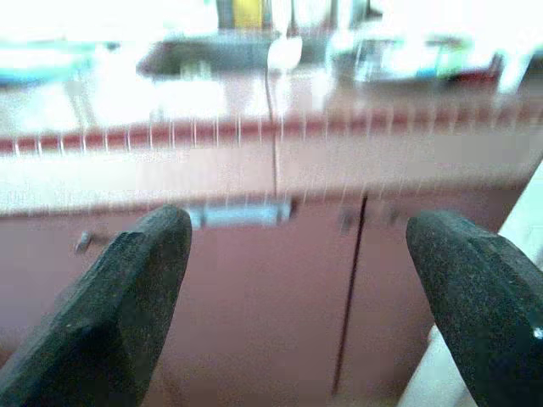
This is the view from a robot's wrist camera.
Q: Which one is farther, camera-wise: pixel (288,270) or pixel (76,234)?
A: pixel (288,270)
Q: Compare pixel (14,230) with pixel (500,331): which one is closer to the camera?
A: pixel (500,331)
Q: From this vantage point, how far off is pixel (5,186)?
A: 12.9 in
